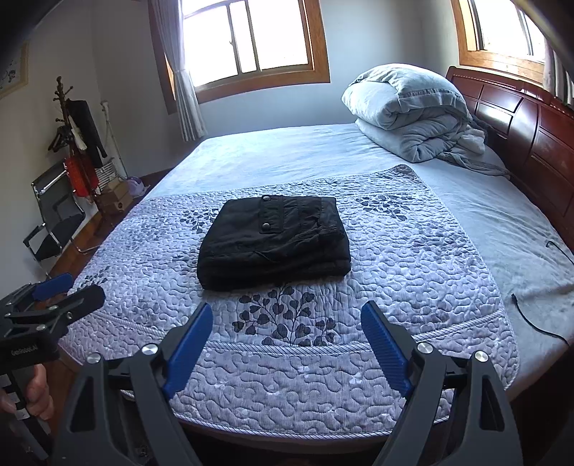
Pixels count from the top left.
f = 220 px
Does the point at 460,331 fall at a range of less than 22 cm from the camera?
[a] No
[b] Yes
a
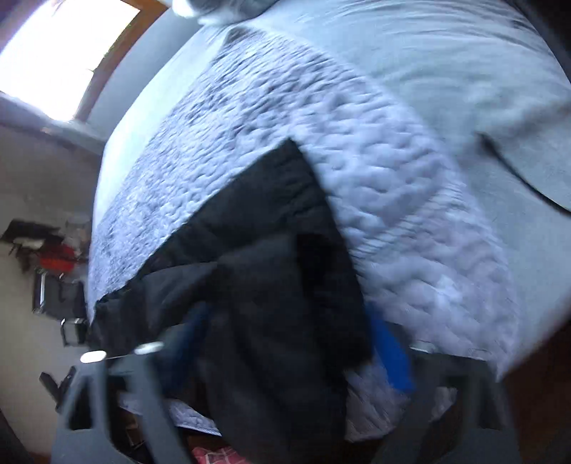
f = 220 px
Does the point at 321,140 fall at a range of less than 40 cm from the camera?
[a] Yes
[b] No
a
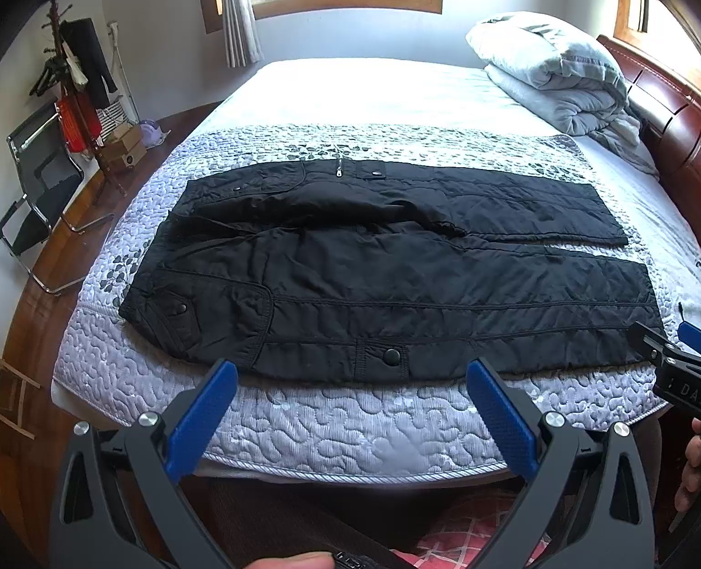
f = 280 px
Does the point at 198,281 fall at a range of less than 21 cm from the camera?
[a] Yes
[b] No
b
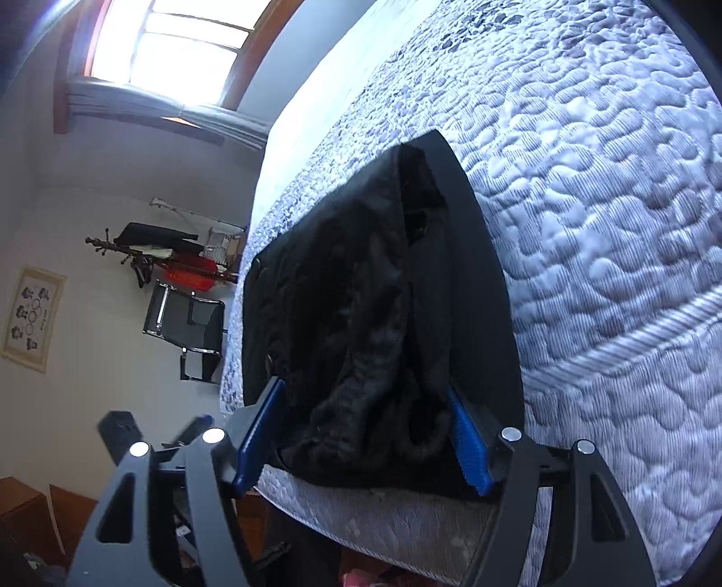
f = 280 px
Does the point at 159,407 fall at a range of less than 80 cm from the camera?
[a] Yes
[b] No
b
